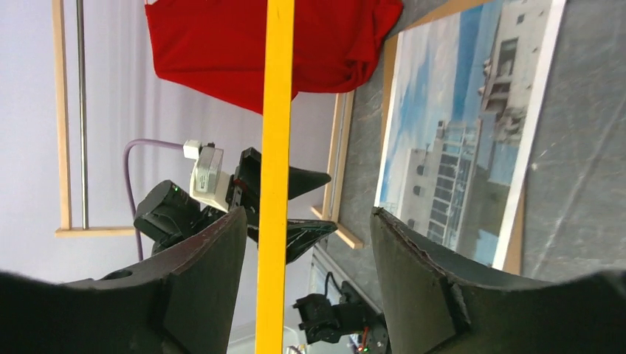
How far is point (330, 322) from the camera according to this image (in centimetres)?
60.7

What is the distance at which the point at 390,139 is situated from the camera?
24.47 inches

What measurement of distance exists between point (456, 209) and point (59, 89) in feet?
2.251

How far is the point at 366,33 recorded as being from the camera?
652 millimetres

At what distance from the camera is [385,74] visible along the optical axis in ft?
2.113

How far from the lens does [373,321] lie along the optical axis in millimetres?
636

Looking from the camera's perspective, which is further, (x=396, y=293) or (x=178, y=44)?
(x=178, y=44)

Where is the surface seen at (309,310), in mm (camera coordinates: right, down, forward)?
(-3, 261, 626)

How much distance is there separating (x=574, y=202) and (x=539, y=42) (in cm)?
18.1

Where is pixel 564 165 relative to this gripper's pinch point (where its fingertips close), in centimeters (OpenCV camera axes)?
(26.7, -3.0, 18.2)

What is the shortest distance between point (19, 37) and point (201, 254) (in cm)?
79.1

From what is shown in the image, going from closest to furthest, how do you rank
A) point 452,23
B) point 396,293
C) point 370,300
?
point 396,293 < point 452,23 < point 370,300

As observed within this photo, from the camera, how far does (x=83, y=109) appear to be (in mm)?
584

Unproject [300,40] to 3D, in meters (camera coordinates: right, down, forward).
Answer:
(-0.022, -0.282, 0.650)

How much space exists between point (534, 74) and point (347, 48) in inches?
16.32

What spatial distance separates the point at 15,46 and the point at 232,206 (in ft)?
1.944

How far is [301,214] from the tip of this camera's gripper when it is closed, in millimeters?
795

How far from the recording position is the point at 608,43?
0.301 meters

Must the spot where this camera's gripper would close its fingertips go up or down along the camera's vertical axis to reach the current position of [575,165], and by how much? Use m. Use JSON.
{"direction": "up", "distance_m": 0.030}

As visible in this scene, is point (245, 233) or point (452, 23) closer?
point (245, 233)

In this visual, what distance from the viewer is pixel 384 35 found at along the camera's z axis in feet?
2.061

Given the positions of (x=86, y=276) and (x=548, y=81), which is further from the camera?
(x=86, y=276)

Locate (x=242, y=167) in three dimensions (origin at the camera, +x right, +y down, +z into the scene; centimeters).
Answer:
(-9.1, -1.5, 42.2)

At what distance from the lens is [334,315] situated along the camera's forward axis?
637 mm

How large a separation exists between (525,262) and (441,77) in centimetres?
29.1

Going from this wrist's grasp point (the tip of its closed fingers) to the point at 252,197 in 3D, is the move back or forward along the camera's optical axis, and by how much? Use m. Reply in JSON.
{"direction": "forward", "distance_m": 0.268}

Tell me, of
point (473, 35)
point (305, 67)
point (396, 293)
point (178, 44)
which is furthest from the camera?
point (305, 67)
